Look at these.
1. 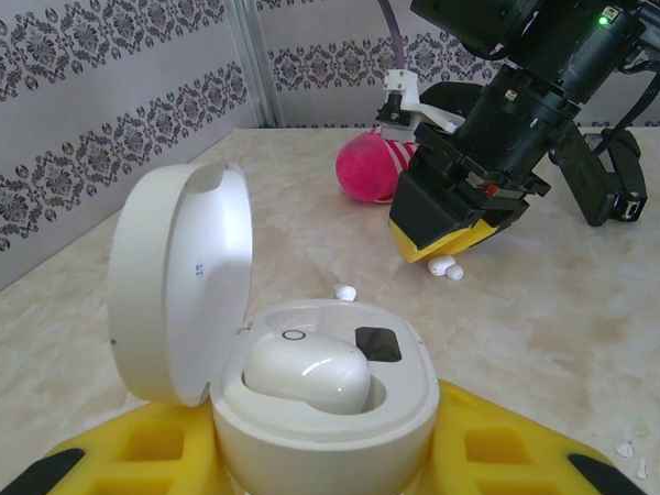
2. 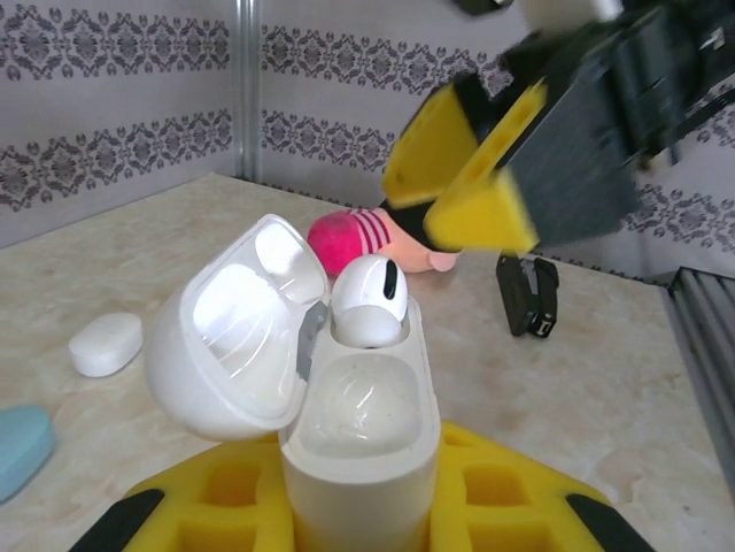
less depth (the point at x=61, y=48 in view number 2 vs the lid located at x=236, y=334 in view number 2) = the lid located at x=236, y=334 in view number 2
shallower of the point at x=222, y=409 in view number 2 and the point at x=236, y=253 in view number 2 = the point at x=222, y=409 in view number 2
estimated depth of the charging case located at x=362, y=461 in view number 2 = 5.4 centimeters
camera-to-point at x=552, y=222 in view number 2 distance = 15.9 centimeters
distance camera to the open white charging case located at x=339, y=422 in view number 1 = 6.1 centimeters
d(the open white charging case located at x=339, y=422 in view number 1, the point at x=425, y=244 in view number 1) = 25.3 centimeters
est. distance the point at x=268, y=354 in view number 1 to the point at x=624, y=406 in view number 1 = 24.7 centimeters
